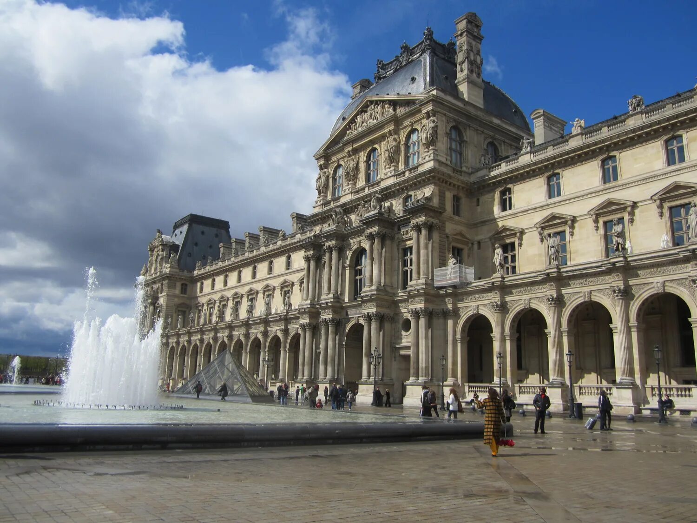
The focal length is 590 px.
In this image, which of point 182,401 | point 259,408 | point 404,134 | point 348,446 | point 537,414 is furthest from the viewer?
point 404,134

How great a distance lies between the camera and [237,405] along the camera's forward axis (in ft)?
112

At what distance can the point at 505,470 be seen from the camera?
11492 mm

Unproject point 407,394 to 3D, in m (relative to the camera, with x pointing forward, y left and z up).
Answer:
(39.41, -3.97, -8.93)

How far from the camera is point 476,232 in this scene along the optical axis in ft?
142

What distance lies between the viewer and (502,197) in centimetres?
4197

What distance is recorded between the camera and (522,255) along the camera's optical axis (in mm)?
39406

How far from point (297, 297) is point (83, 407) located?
33835 mm

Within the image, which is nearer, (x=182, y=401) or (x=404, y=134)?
(x=182, y=401)

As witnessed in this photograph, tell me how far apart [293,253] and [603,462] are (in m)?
52.2

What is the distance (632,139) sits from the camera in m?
34.2

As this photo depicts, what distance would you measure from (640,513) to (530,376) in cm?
3040

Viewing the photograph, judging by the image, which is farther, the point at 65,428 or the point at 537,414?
the point at 537,414

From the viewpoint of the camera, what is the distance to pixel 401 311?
42.7m

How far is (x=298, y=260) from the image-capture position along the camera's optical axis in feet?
205

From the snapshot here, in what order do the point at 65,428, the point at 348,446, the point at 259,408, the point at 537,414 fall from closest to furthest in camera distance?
the point at 65,428, the point at 348,446, the point at 537,414, the point at 259,408

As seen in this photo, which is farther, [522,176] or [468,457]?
[522,176]

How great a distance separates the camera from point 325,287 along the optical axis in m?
48.3

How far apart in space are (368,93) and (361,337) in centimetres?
2235

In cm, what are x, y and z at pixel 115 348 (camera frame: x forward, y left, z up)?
(3816, 1509, -567)

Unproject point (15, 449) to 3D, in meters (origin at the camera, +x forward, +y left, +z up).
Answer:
(11.38, 6.45, -3.64)

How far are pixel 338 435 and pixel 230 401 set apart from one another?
79.4ft

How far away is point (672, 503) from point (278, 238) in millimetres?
65224
